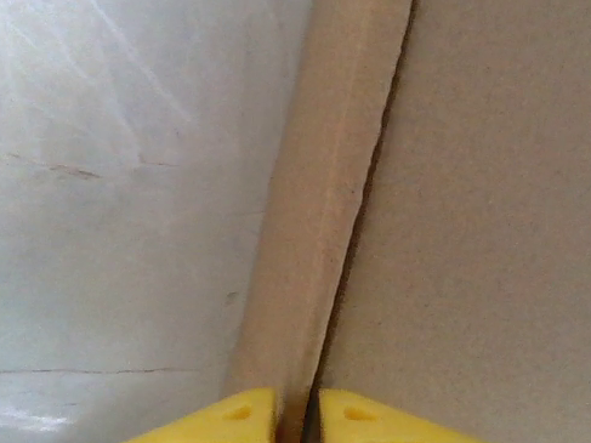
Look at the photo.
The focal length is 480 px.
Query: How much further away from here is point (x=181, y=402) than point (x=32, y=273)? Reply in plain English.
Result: The distance from the camera to point (x=181, y=402) exceeds that to point (x=32, y=273) by 0.9 inches.
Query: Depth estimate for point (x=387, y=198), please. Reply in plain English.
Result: Point (x=387, y=198) is at a depth of 3.8 inches.
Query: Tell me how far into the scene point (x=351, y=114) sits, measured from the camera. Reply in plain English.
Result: Point (x=351, y=114) lies at roughly 3.6 inches from the camera.
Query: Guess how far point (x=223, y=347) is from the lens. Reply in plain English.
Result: The z-distance from the camera to point (x=223, y=347) is 5.3 inches.
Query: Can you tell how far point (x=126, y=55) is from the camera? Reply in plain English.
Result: Relative to the camera, point (x=126, y=55) sits at a depth of 4.3 inches.
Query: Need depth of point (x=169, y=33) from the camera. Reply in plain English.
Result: The estimated depth of point (x=169, y=33) from the camera is 4.4 inches.
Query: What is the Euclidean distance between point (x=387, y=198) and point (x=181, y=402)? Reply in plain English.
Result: A string stretched from point (x=387, y=198) to point (x=181, y=402) would measure 3.2 inches.
